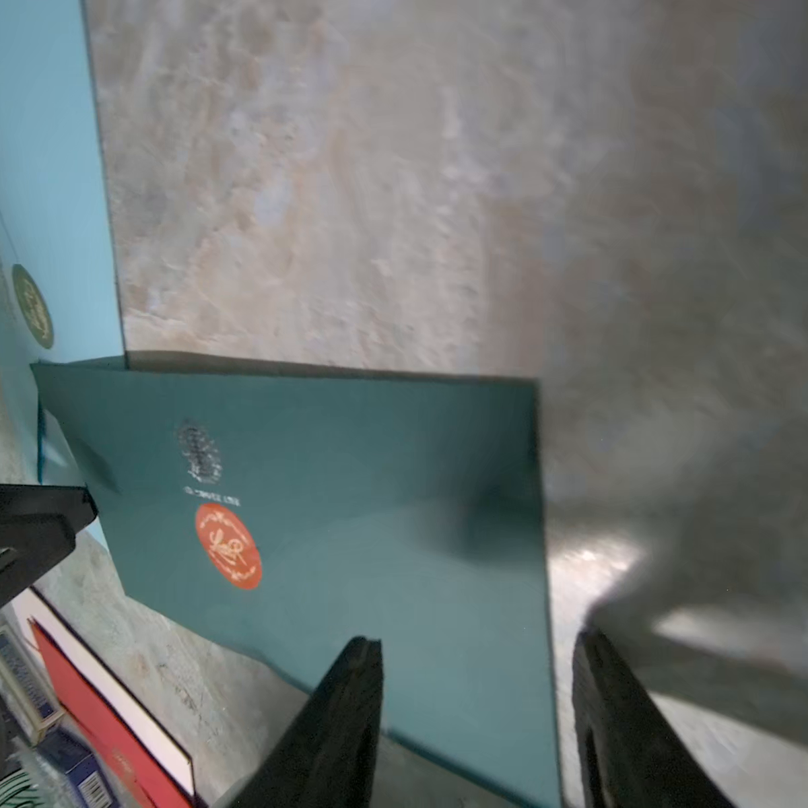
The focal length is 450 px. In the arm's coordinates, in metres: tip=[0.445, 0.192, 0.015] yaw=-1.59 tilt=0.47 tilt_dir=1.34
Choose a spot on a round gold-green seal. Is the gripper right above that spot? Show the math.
Round gold-green seal: pixel (33, 307)
Going straight down, the gripper lands at: (498, 610)
Gap right in the image ≈ -0.197 m
Gap up in the image ≈ 0.049 m
Image right, in the arm's axes = (cos(yaw), sin(yaw)) = (cos(-1.59), sin(-1.59)) = (-0.019, -1.000)
Image up, in the arm's axes = (-sin(yaw), cos(yaw)) = (1.000, -0.019)
Move = gap right * image right + gap up * image up = -0.197 * (-0.019, -1.000) + 0.049 * (1.000, -0.019) = (0.053, 0.196) m
New position = tip + move = (0.445, 0.192) + (0.053, 0.196) = (0.498, 0.388) m
Distance to move = sqrt(0.053^2 + 0.196^2) = 0.203 m
Lined up (within 0.02 m)? 0.203 >= 0.02, so no
